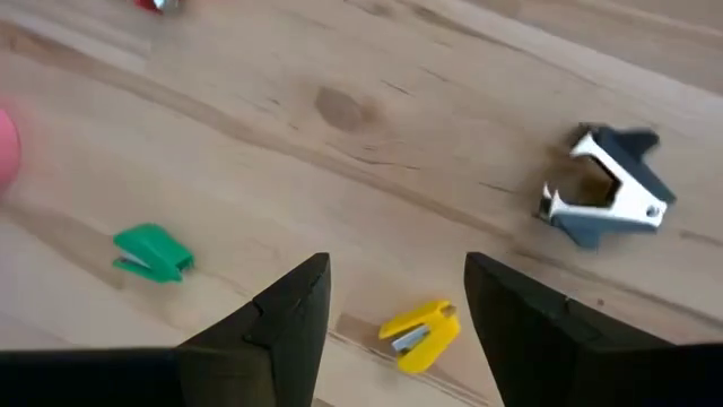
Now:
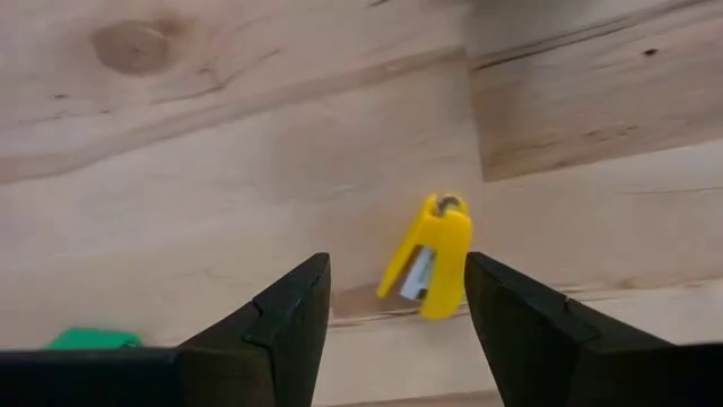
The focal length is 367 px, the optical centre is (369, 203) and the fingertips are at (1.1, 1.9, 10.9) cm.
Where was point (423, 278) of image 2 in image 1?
[411, 342]
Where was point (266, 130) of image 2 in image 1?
[378, 201]
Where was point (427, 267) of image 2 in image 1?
[418, 338]
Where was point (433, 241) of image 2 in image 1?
[432, 325]
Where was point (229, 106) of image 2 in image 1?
[368, 176]
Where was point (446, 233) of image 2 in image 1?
[442, 327]
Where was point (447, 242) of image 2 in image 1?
[440, 332]
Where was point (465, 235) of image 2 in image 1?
[452, 335]
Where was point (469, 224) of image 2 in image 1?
[457, 330]
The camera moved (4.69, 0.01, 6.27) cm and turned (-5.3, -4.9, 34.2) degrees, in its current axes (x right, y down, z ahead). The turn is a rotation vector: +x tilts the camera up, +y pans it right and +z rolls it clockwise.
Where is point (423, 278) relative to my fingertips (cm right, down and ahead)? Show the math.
Match in image 1: (411, 342)
Lens distortion: small
Without the rotation = (411, 342) rotated by (5.3, 4.9, -34.2) degrees = (501, 253)
Shift in x = 501 - 423 = 78 px
Pixels from centre = 501 - 369 = 132 px
Depth = (focal length · move right - pixels from centre · move ahead) / shift = (367 · 4.69 - 132 · 6.27) / 78 = (1721.23 - 827.64) / 78 = 893.59 / 78 = 11.5 cm
Right of the camera = (x - centre x) · depth / focal length = (423 - 369) · 11.5 / 367 = 1.7 cm
Down from the camera = (y - centre y) · depth / focal length = (278 - 203) · 11.5 / 367 = 2.4 cm
From the fingertips = (right, down, depth) - fingertips = (1.7, 2.4, 11.5) - (1.1, 1.9, 10.9) = (0.6, 0.5, 0.6) cm
If I closed now, would that point be between the fingertips? yes
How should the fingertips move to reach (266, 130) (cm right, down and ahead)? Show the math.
Match in image 1: (378, 201)
Lens distortion: small
Without the rotation = (378, 201) rotated by (5.3, 4.9, -34.2) degrees = (395, 155)
Shift in x = 395 - 266 = 129 px
Pixels from centre = 395 - 369 = 26 px
Depth = (focal length · move right - pixels from centre · move ahead) / shift = (367 · 4.69 - 26 · 6.27) / 129 = (1721.23 - 163.02) / 129 = 1558.21 / 129 = 12.1 cm
Right of the camera = (x - centre x) · depth / focal length = (266 - 369) · 12.1 / 367 = -3.4 cm
Down from the camera = (y - centre y) · depth / focal length = (130 - 203) · 12.1 / 367 = -2.4 cm
From the fingertips = (right, down, depth) - fingertips = (-3.4, -2.4, 12.1) - (1.1, 1.9, 10.9) = (-4.5, -4.3, 1.2) cm
If I closed now, would that point be between the fingertips? no
